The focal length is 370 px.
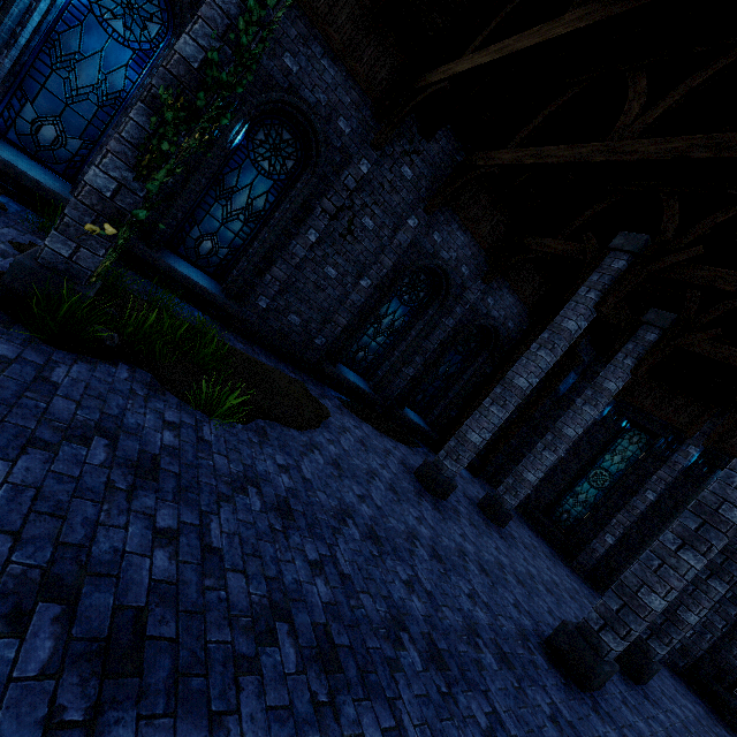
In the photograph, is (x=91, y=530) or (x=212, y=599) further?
(x=212, y=599)

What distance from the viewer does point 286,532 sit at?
3.75 meters

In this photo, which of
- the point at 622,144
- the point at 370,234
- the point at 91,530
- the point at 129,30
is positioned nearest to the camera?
the point at 91,530

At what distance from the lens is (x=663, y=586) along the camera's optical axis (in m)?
5.19

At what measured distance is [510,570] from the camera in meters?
7.72

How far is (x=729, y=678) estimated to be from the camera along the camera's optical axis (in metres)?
9.33

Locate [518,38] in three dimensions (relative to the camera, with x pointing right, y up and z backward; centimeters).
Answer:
(226, 496, -554)

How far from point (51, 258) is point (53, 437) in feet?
7.28

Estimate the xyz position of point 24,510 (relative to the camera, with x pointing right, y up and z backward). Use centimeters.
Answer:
(-209, -86, -224)

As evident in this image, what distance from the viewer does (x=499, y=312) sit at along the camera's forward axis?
12.1m

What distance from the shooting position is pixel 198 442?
404 centimetres

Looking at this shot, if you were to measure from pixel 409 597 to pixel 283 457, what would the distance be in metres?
2.32

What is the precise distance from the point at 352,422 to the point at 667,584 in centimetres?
635

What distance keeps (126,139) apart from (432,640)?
6.07 metres

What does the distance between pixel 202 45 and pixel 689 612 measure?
11508 millimetres

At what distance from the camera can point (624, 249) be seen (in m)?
7.95

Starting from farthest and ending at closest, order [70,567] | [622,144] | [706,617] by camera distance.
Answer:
1. [706,617]
2. [622,144]
3. [70,567]

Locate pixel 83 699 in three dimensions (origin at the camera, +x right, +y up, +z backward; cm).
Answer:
(-132, -154, -171)

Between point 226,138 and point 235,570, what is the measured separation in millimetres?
7372

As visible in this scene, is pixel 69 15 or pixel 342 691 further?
pixel 69 15

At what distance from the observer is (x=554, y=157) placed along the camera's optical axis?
6.89 metres

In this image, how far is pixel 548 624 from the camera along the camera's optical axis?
6.57 metres

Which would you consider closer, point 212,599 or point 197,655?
point 197,655
